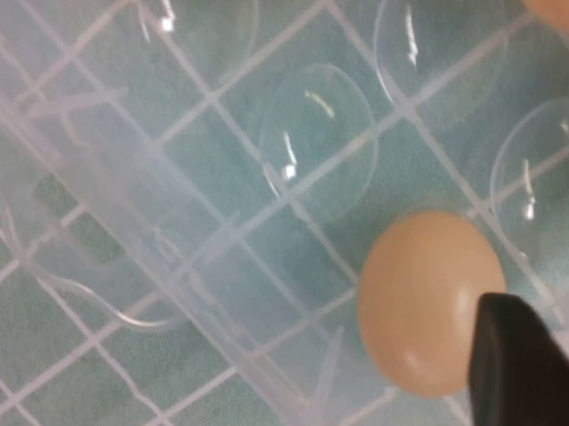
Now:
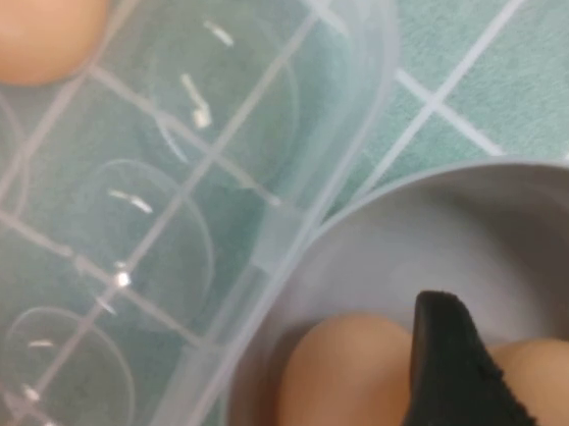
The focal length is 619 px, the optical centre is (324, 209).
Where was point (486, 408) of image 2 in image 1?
on the gripper
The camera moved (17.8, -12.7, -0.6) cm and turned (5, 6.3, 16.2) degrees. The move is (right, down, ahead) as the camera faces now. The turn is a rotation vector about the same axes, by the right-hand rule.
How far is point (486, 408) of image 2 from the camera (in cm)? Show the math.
In image 1: it moves with the camera, so can't triangulate
Depth ≈ 7.3 cm
